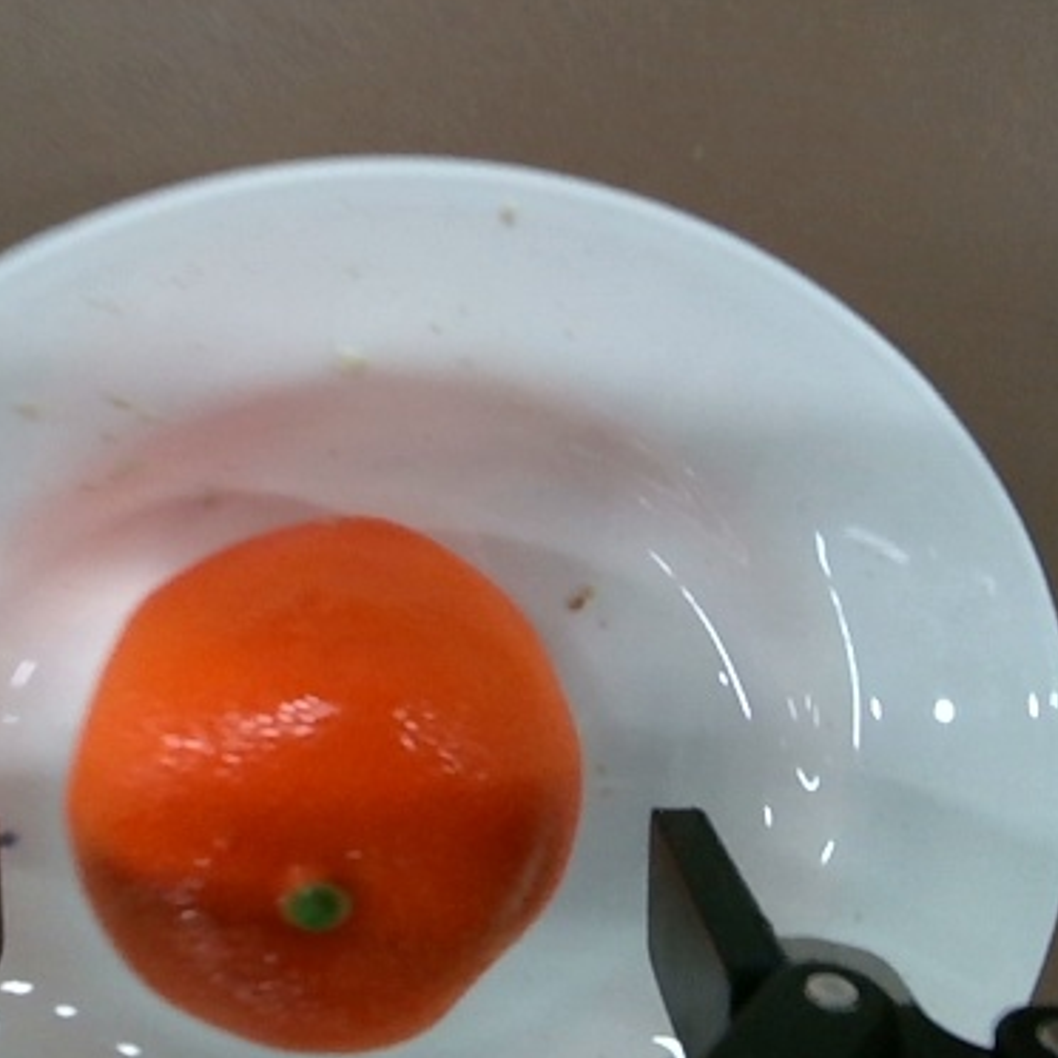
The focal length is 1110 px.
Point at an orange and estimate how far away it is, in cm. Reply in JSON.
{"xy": [328, 780], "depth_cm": 14.0}
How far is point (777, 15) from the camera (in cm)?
18.3
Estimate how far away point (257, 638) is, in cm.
14.7
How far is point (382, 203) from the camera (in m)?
0.157
